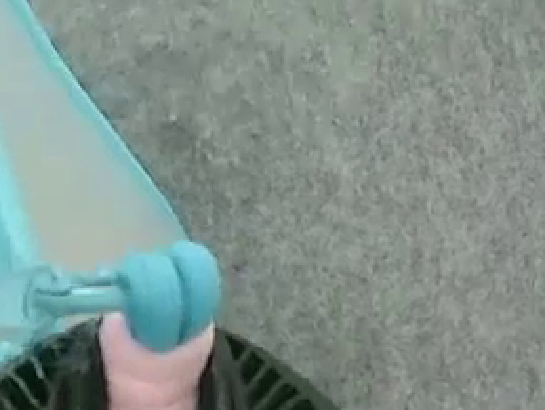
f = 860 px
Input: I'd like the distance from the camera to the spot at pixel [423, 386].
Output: 40 cm
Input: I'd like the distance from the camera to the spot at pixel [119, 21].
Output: 33 cm
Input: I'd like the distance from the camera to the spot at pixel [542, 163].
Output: 44 cm
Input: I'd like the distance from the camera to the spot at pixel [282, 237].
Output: 37 cm
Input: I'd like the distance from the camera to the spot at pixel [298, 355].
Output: 37 cm
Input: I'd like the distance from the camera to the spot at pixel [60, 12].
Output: 32 cm
